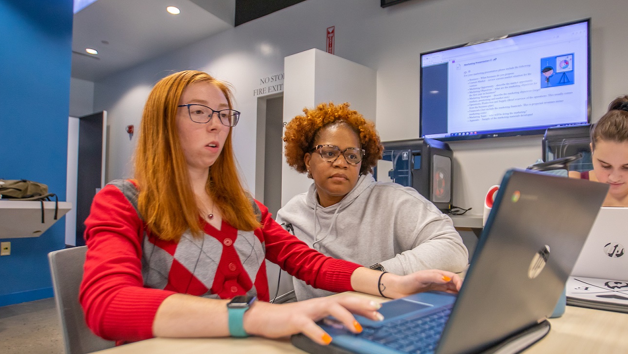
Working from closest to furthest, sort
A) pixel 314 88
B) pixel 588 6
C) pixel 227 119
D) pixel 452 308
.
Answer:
1. pixel 452 308
2. pixel 227 119
3. pixel 588 6
4. pixel 314 88

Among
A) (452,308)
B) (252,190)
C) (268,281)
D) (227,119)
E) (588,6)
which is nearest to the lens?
(452,308)

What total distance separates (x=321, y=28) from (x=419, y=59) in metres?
1.19

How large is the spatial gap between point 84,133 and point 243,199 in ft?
23.2

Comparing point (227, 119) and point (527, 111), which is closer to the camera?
point (227, 119)

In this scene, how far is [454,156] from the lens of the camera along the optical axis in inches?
119

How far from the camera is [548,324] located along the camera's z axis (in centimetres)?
67

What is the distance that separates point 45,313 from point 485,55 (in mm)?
4058

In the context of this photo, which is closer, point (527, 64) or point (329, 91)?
point (527, 64)

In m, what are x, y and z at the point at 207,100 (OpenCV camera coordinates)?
(-0.28, -0.20, 1.15)

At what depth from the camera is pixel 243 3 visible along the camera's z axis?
15.6ft

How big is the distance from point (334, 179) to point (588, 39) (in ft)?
6.49

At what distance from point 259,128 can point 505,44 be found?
8.92 feet

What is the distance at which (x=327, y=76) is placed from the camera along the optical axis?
10.8 ft

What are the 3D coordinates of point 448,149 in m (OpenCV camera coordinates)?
(1.02, -0.21, 2.99)

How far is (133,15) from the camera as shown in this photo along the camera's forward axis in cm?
481

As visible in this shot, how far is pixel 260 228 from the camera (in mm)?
1222

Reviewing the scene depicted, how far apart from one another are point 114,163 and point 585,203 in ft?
23.3

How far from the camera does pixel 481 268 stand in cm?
42

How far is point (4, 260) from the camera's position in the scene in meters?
4.10

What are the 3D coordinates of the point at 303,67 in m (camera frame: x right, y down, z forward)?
(-0.07, -0.87, 3.33)

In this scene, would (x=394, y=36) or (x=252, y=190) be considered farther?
(x=252, y=190)

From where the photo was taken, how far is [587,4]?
2.43 m
